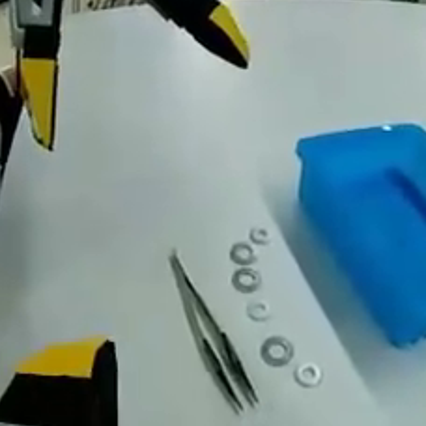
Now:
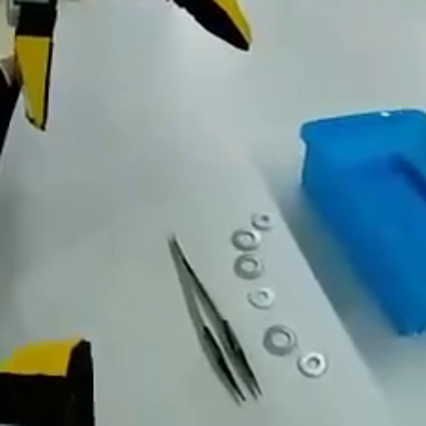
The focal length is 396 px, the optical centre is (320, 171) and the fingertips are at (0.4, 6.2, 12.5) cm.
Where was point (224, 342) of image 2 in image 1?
[223, 354]
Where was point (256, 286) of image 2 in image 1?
[254, 299]
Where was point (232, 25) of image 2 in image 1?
[231, 43]
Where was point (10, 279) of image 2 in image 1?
[16, 294]
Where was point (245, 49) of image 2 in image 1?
[244, 67]
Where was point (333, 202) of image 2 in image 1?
[329, 216]
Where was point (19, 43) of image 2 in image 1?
[24, 65]
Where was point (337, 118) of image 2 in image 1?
[333, 133]
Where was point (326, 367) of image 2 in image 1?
[321, 377]
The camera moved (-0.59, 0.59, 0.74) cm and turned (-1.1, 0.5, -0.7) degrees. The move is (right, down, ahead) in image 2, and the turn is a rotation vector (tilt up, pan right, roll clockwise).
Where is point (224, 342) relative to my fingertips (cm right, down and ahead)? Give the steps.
Same point in image 1: (223, 354)
Lens distortion: too large to triangulate
Estimated depth ≈ 20.4 cm
Right of the camera ≈ -5.4 cm
Down from the camera ≈ 9.6 cm
Offset = (right, down, depth) - fingertips = (-5.4, 9.6, 20.4) - (0.4, 6.2, 12.5) = (-5.8, 3.4, 7.9) cm
Between the fingers? no
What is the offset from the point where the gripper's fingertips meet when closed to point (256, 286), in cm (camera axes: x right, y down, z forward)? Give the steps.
Same point in image 1: (254, 299)
Lens distortion: small
Corrected for the turn = (254, 299) rotated by (1.1, -0.5, 0.7) degrees = (249, 290)
Parallax in x = 249 - 256 = -7 px, too small to triangulate
Estimated depth ≈ 23.8 cm
Right of the camera ≈ -4.0 cm
Down from the camera ≈ 7.2 cm
Offset = (right, down, depth) - fingertips = (-4.0, 7.2, 23.8) - (0.4, 6.2, 12.5) = (-4.4, 1.0, 11.3) cm
Between the fingers? no
